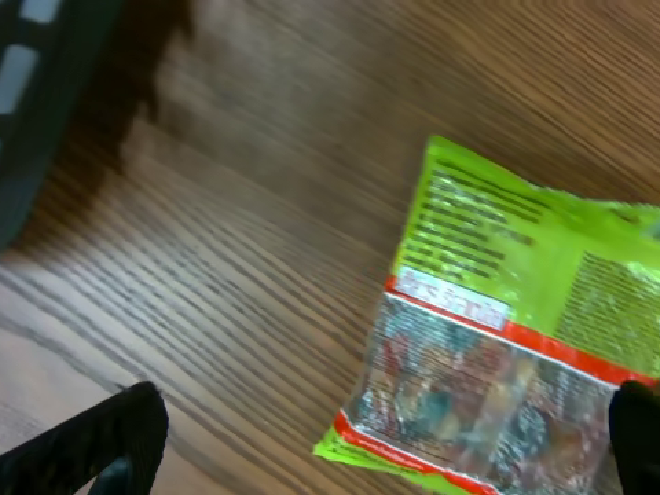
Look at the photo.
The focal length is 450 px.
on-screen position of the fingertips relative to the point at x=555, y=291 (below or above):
Below
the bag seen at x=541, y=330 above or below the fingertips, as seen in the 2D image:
Above
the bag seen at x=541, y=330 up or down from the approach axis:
Down
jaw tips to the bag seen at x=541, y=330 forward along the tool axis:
8.5 centimeters
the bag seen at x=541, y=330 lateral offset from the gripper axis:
Right by 6.4 centimeters
